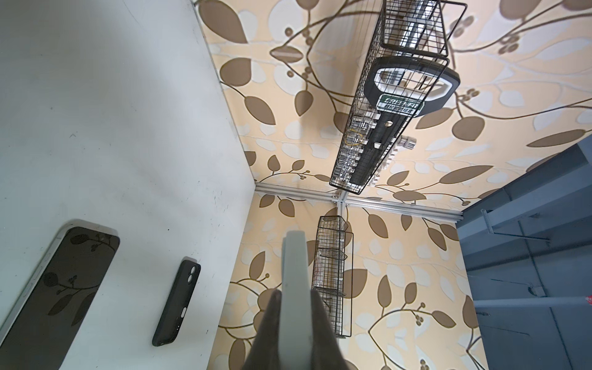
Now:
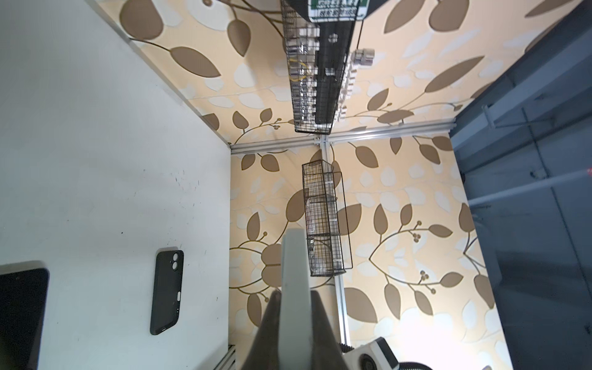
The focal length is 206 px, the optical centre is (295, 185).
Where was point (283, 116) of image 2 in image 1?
[312, 169]
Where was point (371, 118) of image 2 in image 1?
[387, 192]
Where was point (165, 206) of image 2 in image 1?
[201, 218]
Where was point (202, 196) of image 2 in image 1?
[226, 220]
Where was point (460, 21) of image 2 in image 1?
[476, 136]
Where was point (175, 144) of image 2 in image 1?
[223, 168]
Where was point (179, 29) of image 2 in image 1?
[260, 85]
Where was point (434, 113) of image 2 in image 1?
[444, 202]
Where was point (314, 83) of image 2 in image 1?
[361, 150]
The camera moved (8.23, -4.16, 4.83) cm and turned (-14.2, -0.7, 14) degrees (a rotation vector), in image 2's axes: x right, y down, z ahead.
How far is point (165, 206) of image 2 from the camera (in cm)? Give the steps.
Same point in image 1: (201, 218)
Lens distortion: small
With the camera's turn undone = (201, 218) rotated by (14.2, 0.7, -14) degrees = (210, 188)
Shift in x = 210 - 165 = 45 px
Pixels from centre = 210 - 295 = -85 px
Depth = (focal length · move right - pixels from centre · move ahead) / shift = (206 · 8.23 - (-85) · 4.83) / 45 = (1695.38 - (-410.55)) / 45 = 2105.93 / 45 = 46.8 cm
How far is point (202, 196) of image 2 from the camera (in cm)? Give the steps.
Same point in image 1: (226, 220)
Lens distortion: small
With the camera's turn undone = (226, 220) rotated by (14.2, 0.7, -14) degrees = (234, 184)
Shift in x = 234 - 202 = 32 px
Pixels from centre = 234 - 295 = -61 px
Depth = (focal length · move right - pixels from centre · move ahead) / shift = (206 · 8.23 - (-61) · 4.83) / 32 = (1695.38 - (-294.63)) / 32 = 1990.01 / 32 = 62.2 cm
